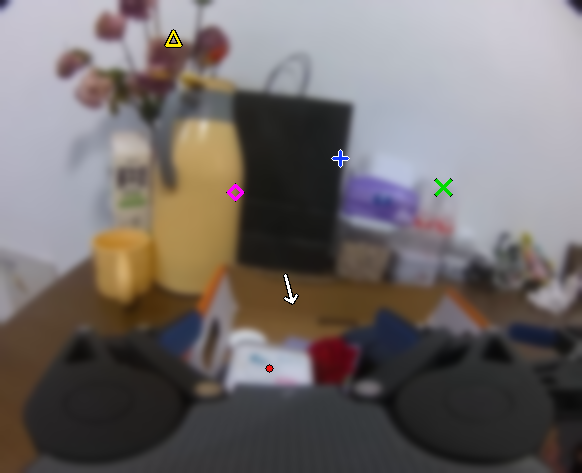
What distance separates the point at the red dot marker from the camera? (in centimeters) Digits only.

18

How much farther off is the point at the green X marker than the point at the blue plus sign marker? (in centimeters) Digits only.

11

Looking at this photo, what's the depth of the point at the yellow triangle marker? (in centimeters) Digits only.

46

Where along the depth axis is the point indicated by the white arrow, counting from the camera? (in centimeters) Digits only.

35

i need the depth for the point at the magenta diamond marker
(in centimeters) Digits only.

38

